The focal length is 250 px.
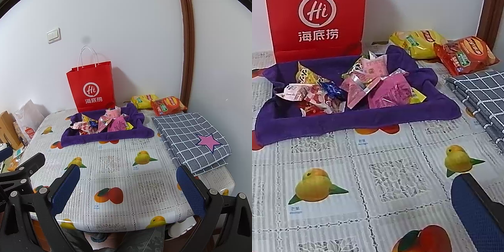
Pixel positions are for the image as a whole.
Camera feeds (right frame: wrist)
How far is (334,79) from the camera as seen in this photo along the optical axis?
1.863 feet

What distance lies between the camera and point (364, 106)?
0.499m

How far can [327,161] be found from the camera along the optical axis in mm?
399

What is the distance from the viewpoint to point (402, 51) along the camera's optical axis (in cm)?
61.9

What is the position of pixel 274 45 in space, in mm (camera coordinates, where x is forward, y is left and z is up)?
(546, 248, 192)

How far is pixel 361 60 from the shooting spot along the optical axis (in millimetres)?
512

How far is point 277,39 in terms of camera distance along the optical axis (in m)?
0.534

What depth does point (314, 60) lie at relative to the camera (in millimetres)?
567

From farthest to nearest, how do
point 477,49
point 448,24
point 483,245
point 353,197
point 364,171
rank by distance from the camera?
point 448,24, point 477,49, point 364,171, point 353,197, point 483,245

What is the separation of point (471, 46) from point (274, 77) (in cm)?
53.1

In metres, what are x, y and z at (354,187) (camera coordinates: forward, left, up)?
(0.369, 0.034, -0.093)

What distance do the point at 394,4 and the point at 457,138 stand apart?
1.475 feet

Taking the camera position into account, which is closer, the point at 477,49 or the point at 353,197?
the point at 353,197

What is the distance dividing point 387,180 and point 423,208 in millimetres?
71

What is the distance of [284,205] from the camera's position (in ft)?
1.080

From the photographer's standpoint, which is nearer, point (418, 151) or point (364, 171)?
point (364, 171)

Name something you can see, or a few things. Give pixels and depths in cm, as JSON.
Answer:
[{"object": "red paper bag", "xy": [316, 7], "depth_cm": 50.0}, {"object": "fruit-print tablecloth", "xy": [327, 228], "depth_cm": 31.4}, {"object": "yellow chip bag", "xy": [417, 42], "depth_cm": 65.8}, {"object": "orange chip bag", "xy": [468, 54], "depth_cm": 63.7}]

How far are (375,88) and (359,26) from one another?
0.183 meters
